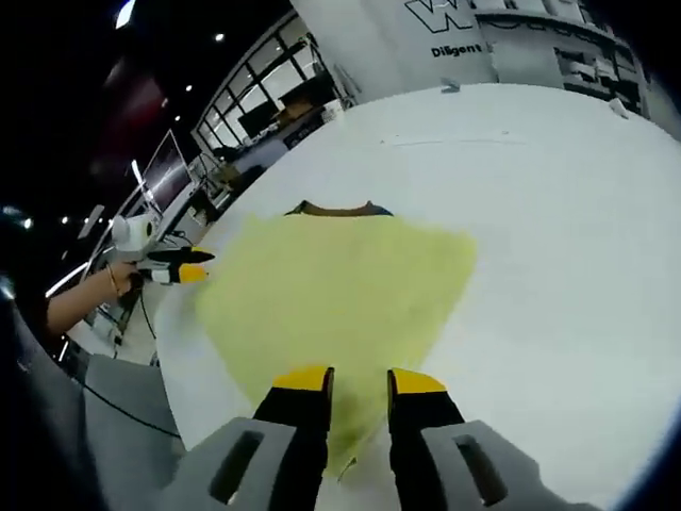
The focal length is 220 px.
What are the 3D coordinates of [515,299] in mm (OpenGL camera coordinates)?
(113, -23, -126)

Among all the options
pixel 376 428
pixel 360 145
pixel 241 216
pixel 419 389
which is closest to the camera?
pixel 419 389

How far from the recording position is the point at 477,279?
0.494 feet

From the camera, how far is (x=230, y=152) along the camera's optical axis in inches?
100.22

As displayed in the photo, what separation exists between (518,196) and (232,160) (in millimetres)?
3349

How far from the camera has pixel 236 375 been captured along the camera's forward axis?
18.9 centimetres

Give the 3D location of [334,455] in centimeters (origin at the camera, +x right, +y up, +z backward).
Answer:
(-1.3, -12.6, -11.1)

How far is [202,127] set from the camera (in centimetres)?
406.1

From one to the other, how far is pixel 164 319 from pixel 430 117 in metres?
0.77

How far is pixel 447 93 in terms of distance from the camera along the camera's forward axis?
52.3 centimetres

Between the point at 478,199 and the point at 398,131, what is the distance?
303mm

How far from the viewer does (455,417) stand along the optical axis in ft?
0.20

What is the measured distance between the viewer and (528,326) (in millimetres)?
111

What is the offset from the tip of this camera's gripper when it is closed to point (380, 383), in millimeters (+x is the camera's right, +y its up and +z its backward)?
(6, -22, -6)

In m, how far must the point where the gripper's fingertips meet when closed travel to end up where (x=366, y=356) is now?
0.02

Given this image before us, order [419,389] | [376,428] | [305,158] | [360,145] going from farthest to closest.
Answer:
[305,158] > [360,145] > [376,428] > [419,389]

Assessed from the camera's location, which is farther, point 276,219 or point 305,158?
point 305,158

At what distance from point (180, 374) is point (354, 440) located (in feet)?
0.96

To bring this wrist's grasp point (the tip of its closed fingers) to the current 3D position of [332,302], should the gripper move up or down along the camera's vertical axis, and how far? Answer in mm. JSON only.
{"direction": "up", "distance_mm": 24}

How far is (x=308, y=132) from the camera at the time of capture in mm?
2006

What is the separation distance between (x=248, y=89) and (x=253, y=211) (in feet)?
15.40

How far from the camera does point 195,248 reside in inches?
13.89

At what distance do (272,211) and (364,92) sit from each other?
7.929 feet

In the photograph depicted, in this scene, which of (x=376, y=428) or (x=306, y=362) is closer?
(x=376, y=428)

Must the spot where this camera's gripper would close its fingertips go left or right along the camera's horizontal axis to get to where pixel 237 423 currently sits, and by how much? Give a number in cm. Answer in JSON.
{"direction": "left", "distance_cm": 4.9}

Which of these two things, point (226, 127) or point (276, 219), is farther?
point (226, 127)

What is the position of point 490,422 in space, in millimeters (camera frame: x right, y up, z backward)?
(79, -90, -89)
